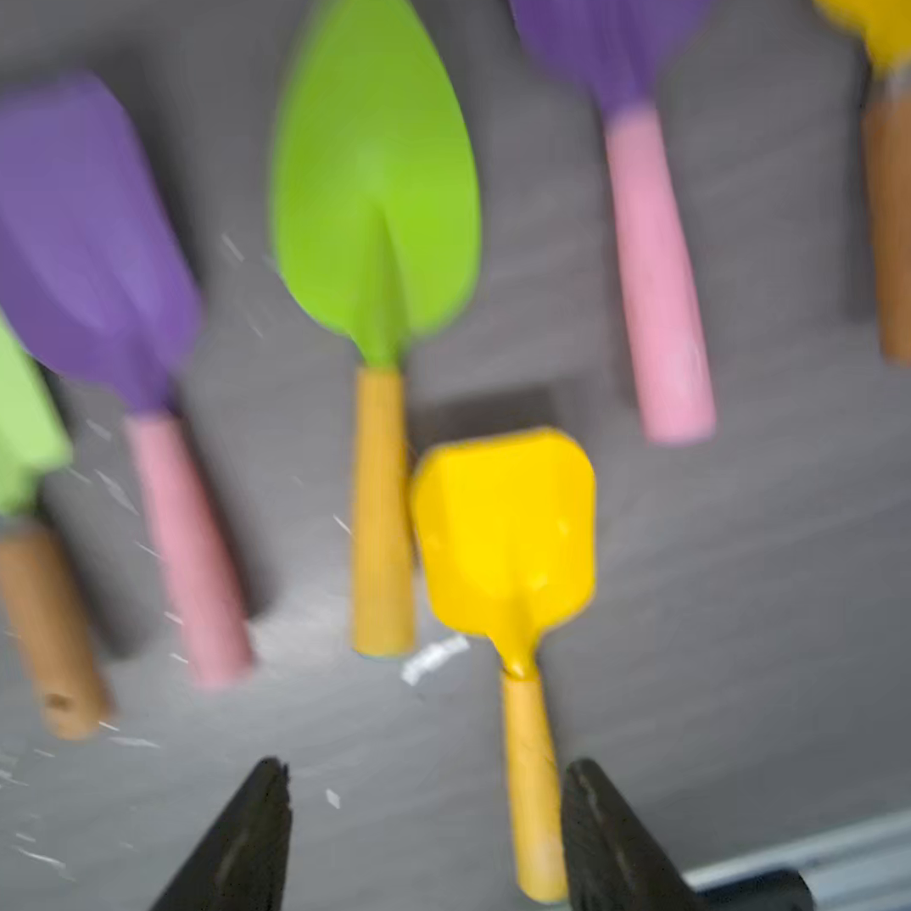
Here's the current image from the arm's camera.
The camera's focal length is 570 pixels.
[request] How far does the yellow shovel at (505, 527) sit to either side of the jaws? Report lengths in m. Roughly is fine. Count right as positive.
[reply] 0.02
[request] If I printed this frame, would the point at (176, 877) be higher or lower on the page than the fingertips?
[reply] lower
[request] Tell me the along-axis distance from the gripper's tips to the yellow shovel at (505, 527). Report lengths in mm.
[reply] 110
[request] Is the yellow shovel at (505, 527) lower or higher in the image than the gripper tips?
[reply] higher
